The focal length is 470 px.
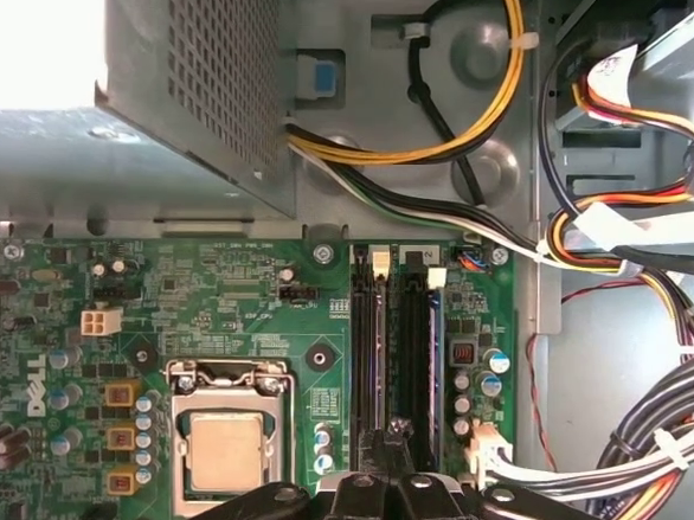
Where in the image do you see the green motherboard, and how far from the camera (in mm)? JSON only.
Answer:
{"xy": [212, 295], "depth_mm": 197}

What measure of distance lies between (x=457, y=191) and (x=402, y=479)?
0.417 feet

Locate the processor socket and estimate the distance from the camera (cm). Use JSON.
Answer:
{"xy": [223, 437], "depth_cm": 19.0}

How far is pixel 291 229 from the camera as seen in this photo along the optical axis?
20.3 centimetres

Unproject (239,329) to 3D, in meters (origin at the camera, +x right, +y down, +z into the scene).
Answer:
(-0.044, 0.029, 0.196)

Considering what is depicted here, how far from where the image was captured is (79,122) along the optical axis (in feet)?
0.199

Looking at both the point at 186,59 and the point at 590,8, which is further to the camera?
the point at 590,8

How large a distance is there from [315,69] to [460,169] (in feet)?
0.252

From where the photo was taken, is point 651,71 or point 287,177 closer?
point 651,71

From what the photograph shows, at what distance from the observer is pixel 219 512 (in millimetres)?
95

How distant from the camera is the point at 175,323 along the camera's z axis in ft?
0.645

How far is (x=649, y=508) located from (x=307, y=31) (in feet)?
0.716

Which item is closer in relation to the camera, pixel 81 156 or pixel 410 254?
pixel 81 156

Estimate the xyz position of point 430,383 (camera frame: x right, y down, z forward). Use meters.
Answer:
(0.031, 0.046, 0.176)

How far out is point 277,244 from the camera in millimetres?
197

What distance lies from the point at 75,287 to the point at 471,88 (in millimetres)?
190

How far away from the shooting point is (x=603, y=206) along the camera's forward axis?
11.5 centimetres

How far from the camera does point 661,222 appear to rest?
113 mm

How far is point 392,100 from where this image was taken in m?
0.205
